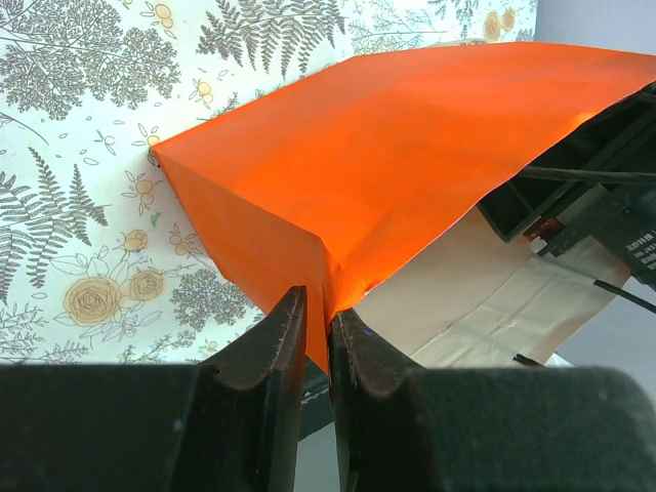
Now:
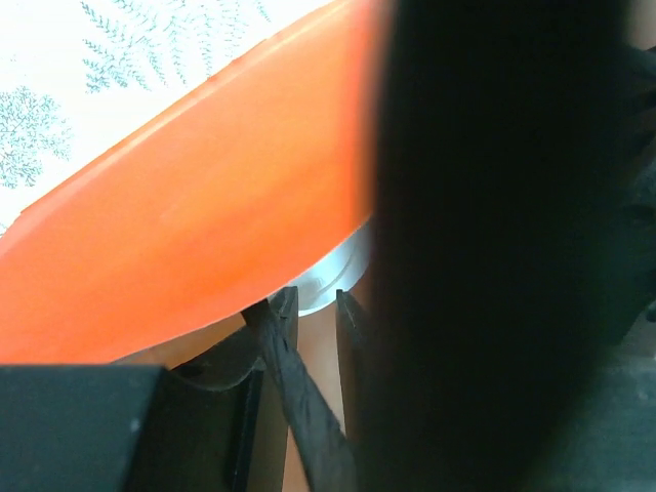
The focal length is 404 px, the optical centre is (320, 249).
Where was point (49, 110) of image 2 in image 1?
[167, 54]
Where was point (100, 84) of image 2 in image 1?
[208, 48]
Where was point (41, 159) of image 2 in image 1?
[147, 90]
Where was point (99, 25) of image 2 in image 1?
[221, 6]
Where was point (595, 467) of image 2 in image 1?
on the gripper
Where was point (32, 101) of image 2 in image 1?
[156, 44]
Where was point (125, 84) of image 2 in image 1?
[225, 55]
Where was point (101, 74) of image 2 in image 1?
[211, 41]
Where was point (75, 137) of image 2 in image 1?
[177, 82]
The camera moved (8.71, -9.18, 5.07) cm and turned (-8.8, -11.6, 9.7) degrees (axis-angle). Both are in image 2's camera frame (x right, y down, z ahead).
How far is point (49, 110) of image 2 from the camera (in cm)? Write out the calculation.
In image 1: (167, 54)
Lens distortion: small
With the camera's turn undone = (167, 54) rotated by (8.8, 11.6, -9.7) degrees = (210, 10)
Disparity in x = 210 - 49 = 161 px
Pixels from centre = 210 - 320 = -110 px
Depth = (focal length * move right - pixels from centre * move ahead) / disparity = (404 * 8.71 - (-110) * 5.07) / 161 = (3518.84 - (-557.7)) / 161 = 4076.54 / 161 = 25.3 cm
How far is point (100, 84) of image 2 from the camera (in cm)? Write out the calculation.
In image 1: (208, 48)
Lens distortion: small
With the camera's turn undone = (208, 48) rotated by (8.8, 11.6, -9.7) degrees = (248, -8)
Disparity in x = 248 - 100 = 148 px
Pixels from centre = 248 - 320 = -72 px
Depth = (focal length * move right - pixels from centre * move ahead) / disparity = (404 * 8.71 - (-72) * 5.07) / 148 = (3518.84 - (-365.04)) / 148 = 3883.88 / 148 = 26.2 cm
